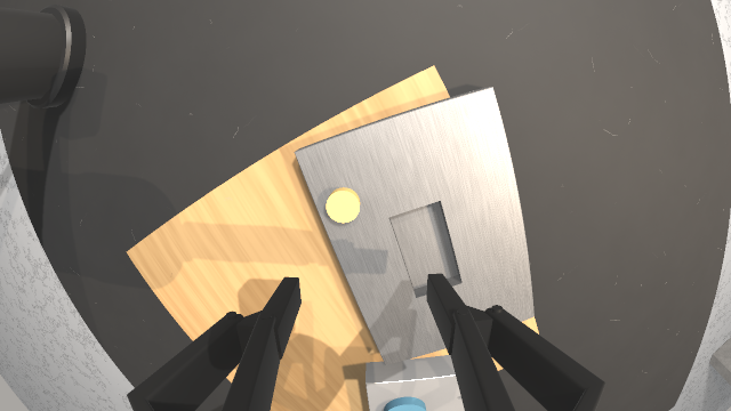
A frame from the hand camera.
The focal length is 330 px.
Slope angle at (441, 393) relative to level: 0°
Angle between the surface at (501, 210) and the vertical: 90°
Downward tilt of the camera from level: 72°
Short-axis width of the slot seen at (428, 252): 3 cm
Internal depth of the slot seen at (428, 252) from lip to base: 1 cm
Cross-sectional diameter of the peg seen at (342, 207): 2 cm
